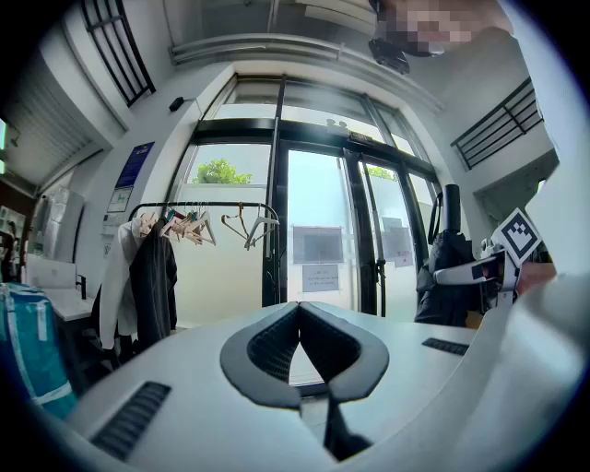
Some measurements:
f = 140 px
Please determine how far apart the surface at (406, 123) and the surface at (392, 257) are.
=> ~276.1 cm
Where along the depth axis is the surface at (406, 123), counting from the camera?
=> ~185.0 cm
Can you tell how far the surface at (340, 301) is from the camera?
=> ~101.7 cm
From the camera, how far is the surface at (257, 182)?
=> ~119.6 cm
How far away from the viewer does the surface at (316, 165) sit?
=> ~130.6 cm
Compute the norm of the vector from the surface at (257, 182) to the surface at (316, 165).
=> ~61.0 cm
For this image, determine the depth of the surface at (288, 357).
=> ~8.1 cm
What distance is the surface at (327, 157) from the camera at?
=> ~136.4 cm
